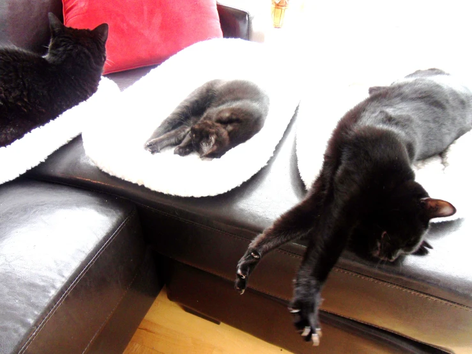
1. please estimate depth for the curled sleeping black cat near <213, 119>
889 millimeters
